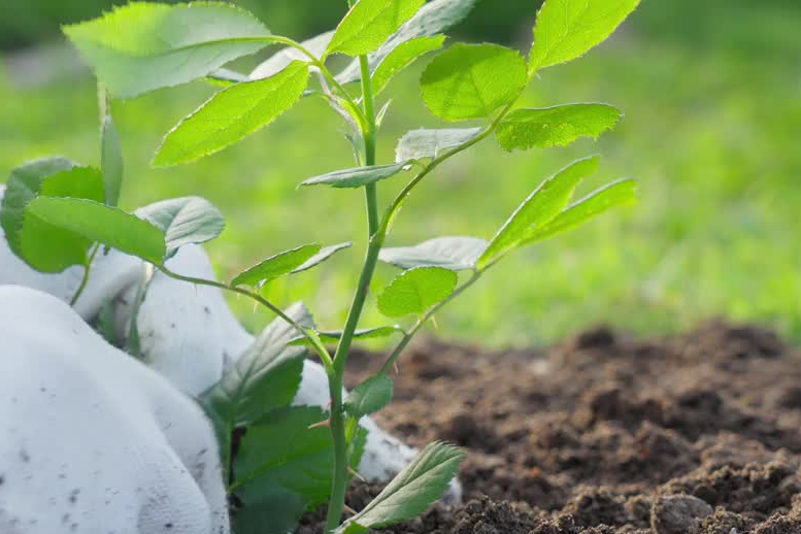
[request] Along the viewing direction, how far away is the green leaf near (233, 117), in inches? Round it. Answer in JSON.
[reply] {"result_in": 20}
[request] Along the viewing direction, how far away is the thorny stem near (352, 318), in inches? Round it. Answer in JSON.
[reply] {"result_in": 21}
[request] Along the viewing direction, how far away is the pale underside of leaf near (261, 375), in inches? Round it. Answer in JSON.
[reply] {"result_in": 23}
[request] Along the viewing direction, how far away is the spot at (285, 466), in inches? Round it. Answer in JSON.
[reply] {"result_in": 23}
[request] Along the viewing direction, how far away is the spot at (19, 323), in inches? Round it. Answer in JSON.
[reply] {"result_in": 21}
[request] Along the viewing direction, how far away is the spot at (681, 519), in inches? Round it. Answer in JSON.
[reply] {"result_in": 24}
